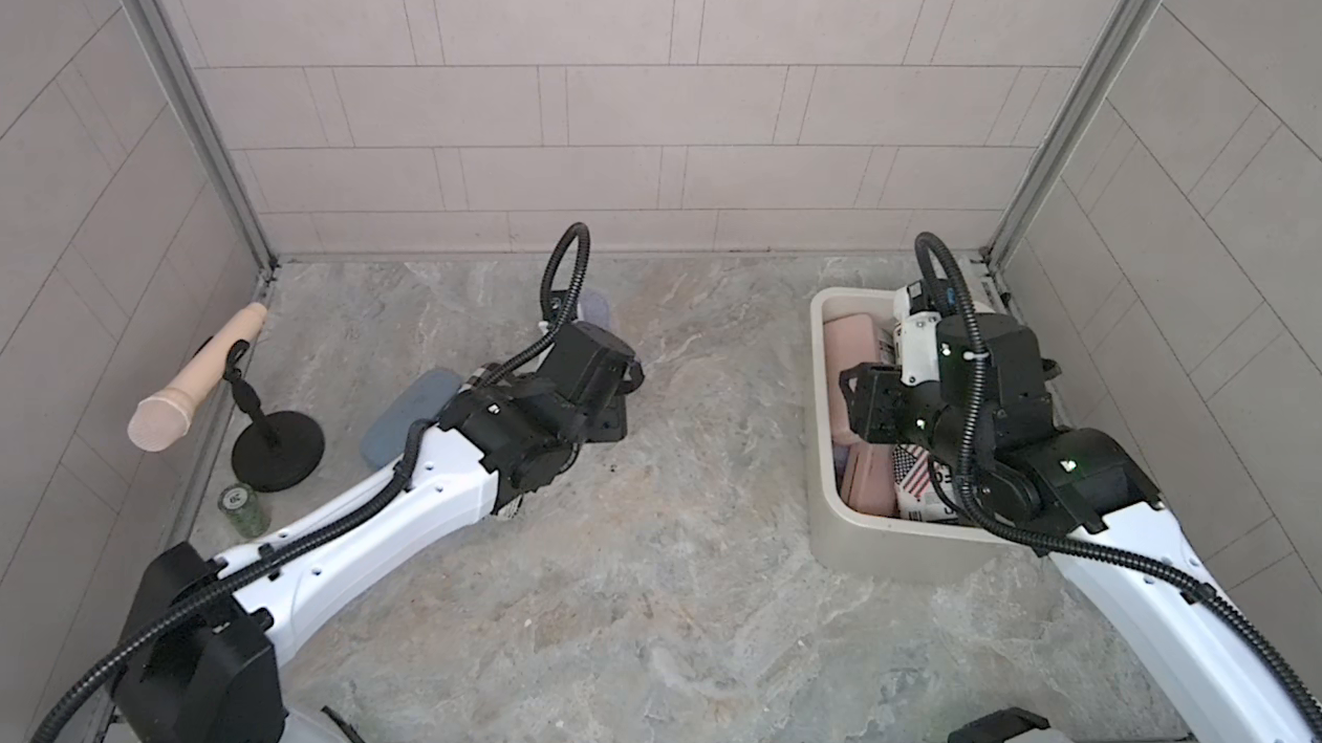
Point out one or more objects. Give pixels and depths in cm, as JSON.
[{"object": "beige microphone", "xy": [160, 419], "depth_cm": 72.9}, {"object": "black microphone stand", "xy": [277, 452], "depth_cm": 97.0}]
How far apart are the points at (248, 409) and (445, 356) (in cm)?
27.8
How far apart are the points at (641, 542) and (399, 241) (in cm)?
63.0
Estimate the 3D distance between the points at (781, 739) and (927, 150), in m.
0.806
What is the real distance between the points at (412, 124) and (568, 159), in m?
0.225
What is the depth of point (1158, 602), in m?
0.452
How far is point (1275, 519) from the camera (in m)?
0.765
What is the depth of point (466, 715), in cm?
79.8
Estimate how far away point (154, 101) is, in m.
0.983
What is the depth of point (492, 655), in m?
0.837
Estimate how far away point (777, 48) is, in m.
0.998
